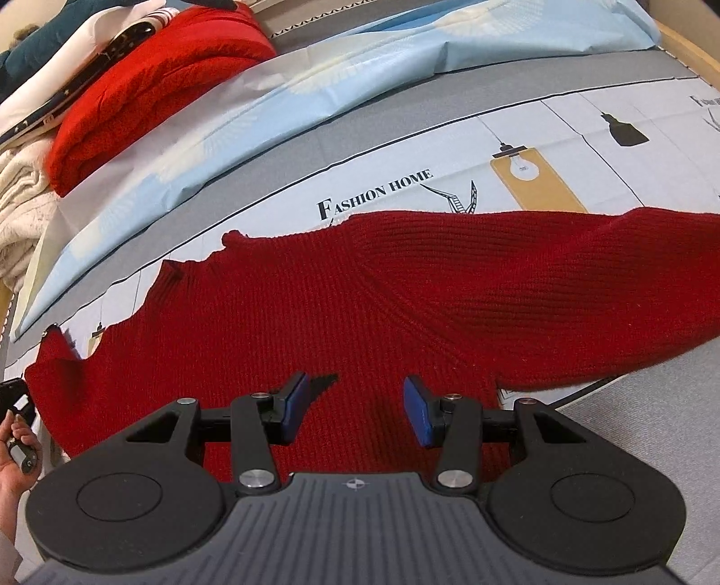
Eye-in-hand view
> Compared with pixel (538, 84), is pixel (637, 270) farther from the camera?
No
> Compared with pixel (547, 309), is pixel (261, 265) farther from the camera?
Yes
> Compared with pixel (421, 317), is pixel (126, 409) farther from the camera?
Yes
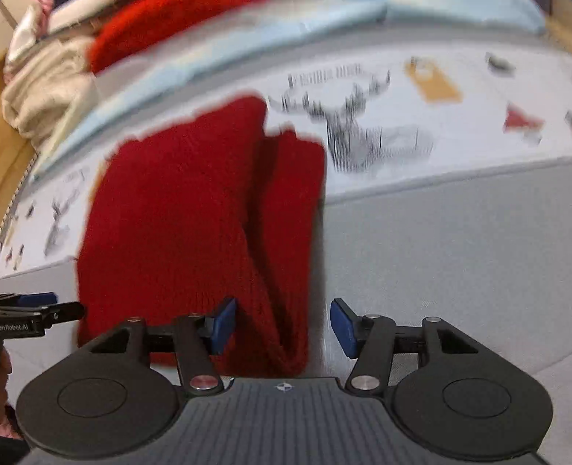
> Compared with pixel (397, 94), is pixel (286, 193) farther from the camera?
No
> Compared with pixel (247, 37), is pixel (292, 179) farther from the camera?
No
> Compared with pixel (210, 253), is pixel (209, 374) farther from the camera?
No
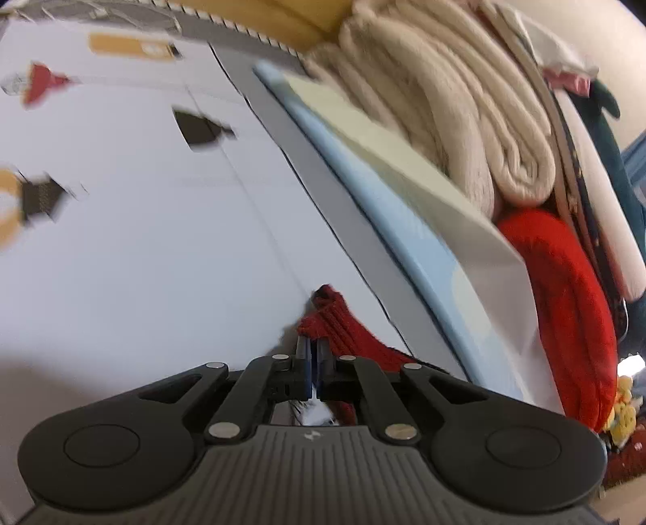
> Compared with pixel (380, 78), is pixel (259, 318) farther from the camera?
No
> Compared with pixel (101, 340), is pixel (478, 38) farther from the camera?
Yes
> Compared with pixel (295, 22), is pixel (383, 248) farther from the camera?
No
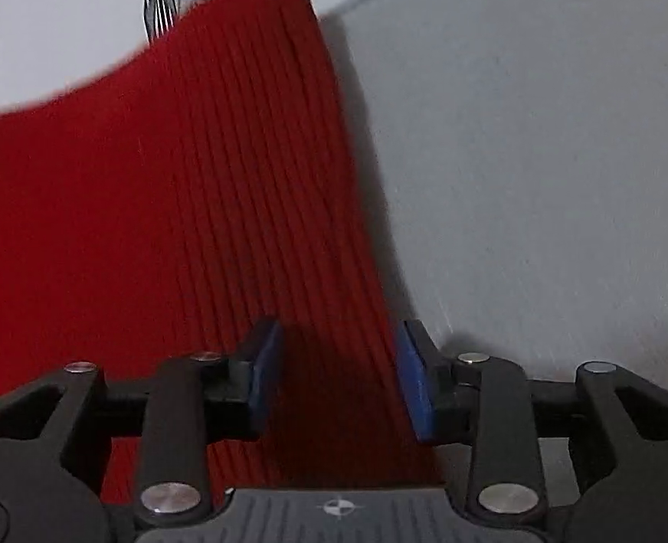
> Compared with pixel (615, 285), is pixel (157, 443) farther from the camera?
No
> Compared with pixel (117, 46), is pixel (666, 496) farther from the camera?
No
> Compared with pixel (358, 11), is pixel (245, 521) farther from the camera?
No
